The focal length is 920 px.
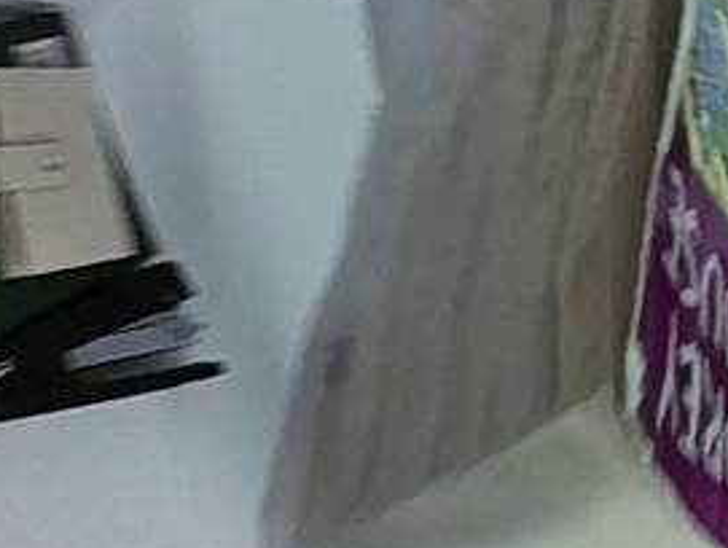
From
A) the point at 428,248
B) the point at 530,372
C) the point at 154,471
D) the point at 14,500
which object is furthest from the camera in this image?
the point at 154,471

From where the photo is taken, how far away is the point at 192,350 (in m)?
0.533

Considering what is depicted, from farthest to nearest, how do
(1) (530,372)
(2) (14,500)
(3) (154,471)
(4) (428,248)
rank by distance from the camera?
(3) (154,471) → (2) (14,500) → (4) (428,248) → (1) (530,372)

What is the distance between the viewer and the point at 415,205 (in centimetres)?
13.8

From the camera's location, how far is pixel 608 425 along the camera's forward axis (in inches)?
4.14

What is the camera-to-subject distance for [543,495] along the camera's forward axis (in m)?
0.112

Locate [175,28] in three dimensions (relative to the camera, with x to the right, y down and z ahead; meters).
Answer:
(-0.128, -0.162, 0.590)

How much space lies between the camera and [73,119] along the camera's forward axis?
465mm

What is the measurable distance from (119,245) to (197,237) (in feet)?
0.321

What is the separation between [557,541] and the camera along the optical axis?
11.7cm

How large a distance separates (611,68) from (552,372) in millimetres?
50

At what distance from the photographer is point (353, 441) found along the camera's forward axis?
0.124 meters

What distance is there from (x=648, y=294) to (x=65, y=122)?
0.404 m

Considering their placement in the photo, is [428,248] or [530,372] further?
[428,248]

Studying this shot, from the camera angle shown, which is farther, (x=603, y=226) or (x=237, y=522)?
(x=237, y=522)

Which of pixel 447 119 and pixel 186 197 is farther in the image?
pixel 186 197

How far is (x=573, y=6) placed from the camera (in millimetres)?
138

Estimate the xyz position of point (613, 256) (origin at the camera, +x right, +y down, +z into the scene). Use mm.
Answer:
(32, -2, 115)

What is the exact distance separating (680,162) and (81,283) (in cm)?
38.7

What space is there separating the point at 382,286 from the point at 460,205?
0.016 m

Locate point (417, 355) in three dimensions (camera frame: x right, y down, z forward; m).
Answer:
(0.007, 0.011, 0.123)

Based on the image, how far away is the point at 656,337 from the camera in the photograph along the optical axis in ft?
0.375

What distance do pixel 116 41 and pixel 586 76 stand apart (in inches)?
18.30
